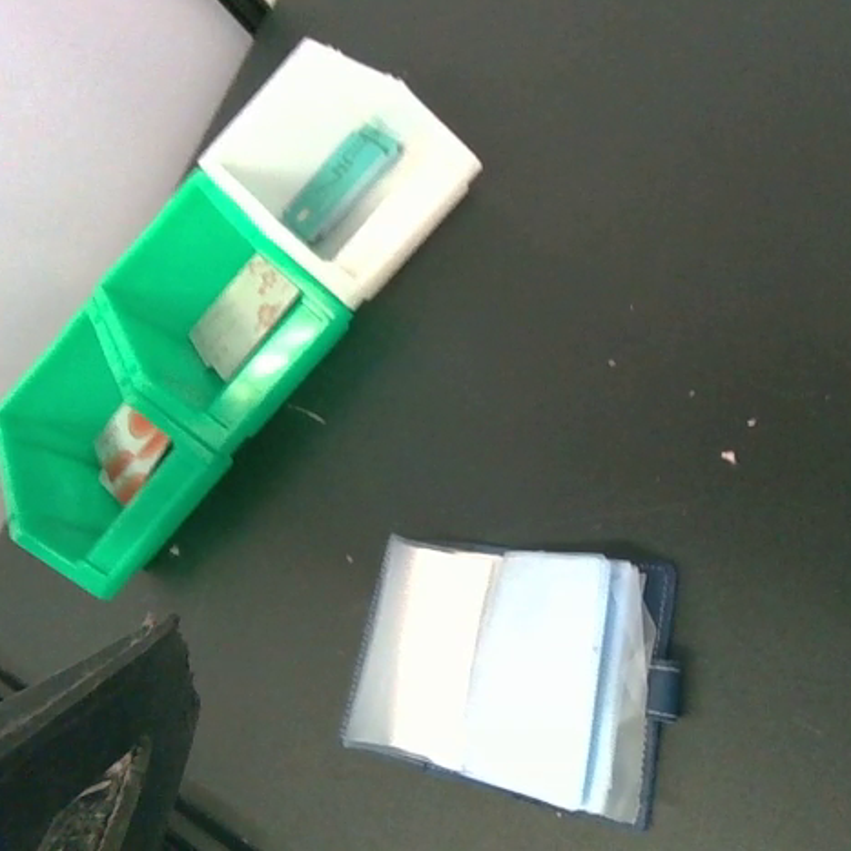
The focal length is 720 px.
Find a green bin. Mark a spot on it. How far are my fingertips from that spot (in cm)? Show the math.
Where the fingertips would meet: at (527, 664), depth: about 9.6 cm
Green bin: at (66, 518), depth: about 46.7 cm
Forward = object depth - fingertip depth = 46.7 - 9.6 = 37.1 cm
Right of the fingertips: about -29.4 cm
Down from the fingertips: about 3.4 cm
Straight-line distance = sqrt(forward^2 + right^2 + down^2) = sqrt(37.1^2 + (-29.4)^2 + 3.4^2) = 47.5 cm
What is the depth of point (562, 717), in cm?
27.9
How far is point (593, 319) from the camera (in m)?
0.375
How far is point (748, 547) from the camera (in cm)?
28.8
